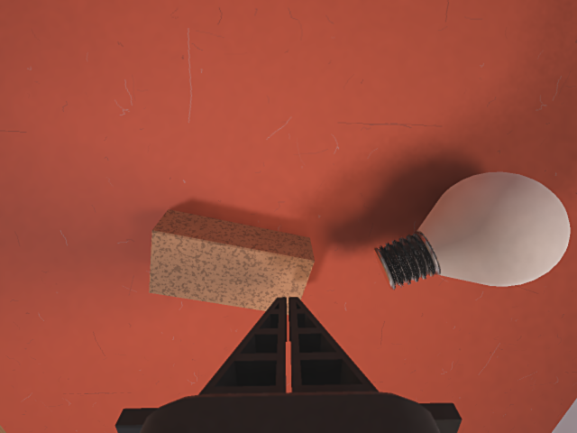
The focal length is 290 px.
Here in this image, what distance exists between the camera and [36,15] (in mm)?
128

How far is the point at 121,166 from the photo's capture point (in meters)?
0.16

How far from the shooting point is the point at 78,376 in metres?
0.24

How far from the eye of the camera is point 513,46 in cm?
14.1

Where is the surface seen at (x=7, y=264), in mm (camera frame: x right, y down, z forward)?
(-180, 31, 186)

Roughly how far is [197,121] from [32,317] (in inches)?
7.48

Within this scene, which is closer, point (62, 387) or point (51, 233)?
point (51, 233)

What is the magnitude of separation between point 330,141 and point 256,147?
41 mm

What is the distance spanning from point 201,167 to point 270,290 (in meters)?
0.08

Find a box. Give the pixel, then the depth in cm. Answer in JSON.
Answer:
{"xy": [226, 262], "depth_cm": 15.9}

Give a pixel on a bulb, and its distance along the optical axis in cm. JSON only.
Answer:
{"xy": [483, 234], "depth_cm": 13.1}

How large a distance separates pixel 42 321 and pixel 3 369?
2.76 inches

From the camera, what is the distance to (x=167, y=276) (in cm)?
16.2

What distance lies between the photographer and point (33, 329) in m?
0.21

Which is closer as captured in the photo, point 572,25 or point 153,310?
point 572,25

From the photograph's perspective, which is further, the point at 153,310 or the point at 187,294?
the point at 153,310

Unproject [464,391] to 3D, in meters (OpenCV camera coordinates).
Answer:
(0.163, 0.161, 0.267)

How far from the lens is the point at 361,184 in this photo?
170mm

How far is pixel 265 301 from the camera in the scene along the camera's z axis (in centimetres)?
17.3
